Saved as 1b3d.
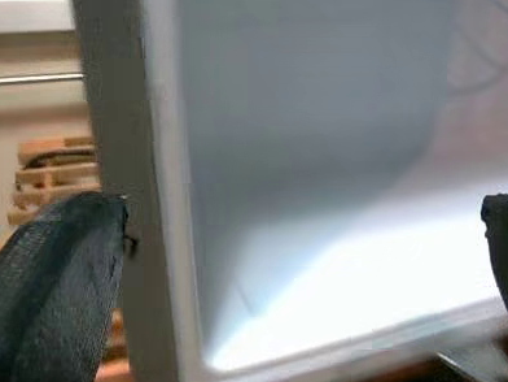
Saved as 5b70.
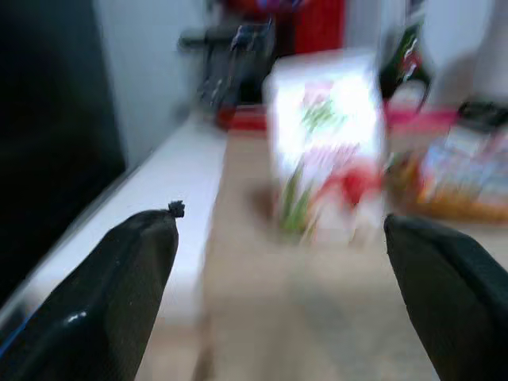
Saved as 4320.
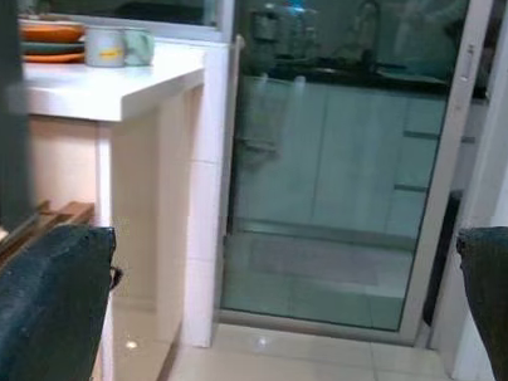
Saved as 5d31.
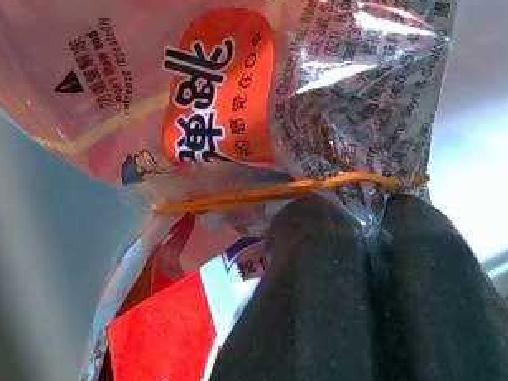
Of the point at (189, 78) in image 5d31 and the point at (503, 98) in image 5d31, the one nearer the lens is the point at (189, 78) in image 5d31.
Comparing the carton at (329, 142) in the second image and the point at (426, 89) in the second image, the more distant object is the point at (426, 89) in the second image.
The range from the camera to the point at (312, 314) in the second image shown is 20.1 cm.
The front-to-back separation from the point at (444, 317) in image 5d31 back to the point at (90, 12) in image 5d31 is 3.0 cm.
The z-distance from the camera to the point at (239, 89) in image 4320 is 132.6 cm.
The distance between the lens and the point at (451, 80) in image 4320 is 125.2 cm.
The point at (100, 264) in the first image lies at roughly 8.5 cm from the camera.
